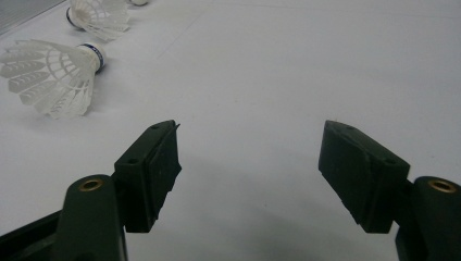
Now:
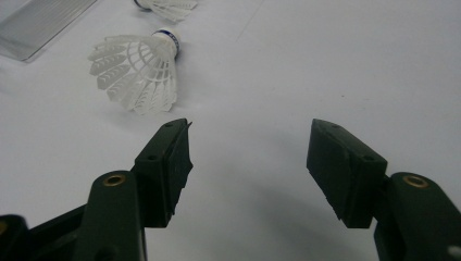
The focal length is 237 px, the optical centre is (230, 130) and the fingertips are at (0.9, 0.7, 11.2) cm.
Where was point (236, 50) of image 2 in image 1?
[156, 66]
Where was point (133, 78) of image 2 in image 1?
[51, 85]
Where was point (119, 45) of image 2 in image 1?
[35, 51]
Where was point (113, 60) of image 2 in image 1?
[29, 65]
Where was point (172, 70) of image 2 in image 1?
[91, 78]
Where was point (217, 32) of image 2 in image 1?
[143, 50]
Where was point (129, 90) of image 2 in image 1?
[45, 96]
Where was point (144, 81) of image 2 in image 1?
[63, 88]
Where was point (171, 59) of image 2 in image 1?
[91, 69]
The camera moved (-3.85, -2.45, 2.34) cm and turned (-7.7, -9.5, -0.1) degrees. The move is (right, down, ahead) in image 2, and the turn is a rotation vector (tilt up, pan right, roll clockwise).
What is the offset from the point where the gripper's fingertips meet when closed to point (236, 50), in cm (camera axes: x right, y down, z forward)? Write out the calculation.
In image 1: (156, 66)
Lens distortion: small
Corrected for the turn = (156, 66) rotated by (7.7, 9.5, 0.1) degrees = (195, 33)
Shift in x = 195 - 236 = -41 px
Pixels from centre = 195 - 230 = -35 px
Depth = (focal length × move right - pixels from centre × move ahead) / shift = (237 × (-3.85) - (-35) × 2.34) / (-41) = (-912.45 - (-81.9)) / (-41) = -830.55 / (-41) = 20.3 cm
Right of the camera = (x - centre x) × depth / focal length = (236 - 230) × 20.3 / 237 = 0.5 cm
Down from the camera = (y - centre y) × depth / focal length = (50 - 130) × 20.3 / 237 = -6.9 cm
From the fingertips = (right, down, depth) - fingertips = (0.5, -6.9, 20.3) - (0.9, 0.7, 11.2) = (-0.4, -7.6, 9.1) cm
Is that point where the fingertips would close? no
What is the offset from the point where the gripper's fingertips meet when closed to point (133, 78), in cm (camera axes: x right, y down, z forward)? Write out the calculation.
In image 1: (51, 85)
Lens distortion: small
Corrected for the turn = (51, 85) rotated by (7.7, 9.5, 0.1) degrees = (102, 57)
Shift in x = 102 - 133 = -31 px
Pixels from centre = 102 - 230 = -128 px
Depth = (focal length × move right - pixels from centre × move ahead) / shift = (237 × (-3.85) - (-128) × 2.34) / (-31) = (-912.45 - (-299.52)) / (-31) = -612.93 / (-31) = 19.8 cm
Right of the camera = (x - centre x) × depth / focal length = (133 - 230) × 19.8 / 237 = -8.1 cm
Down from the camera = (y - centre y) × depth / focal length = (78 - 130) × 19.8 / 237 = -4.3 cm
From the fingertips = (right, down, depth) - fingertips = (-8.1, -4.3, 19.8) - (0.9, 0.7, 11.2) = (-9.0, -5.0, 8.6) cm
Is that point where the fingertips would close? no
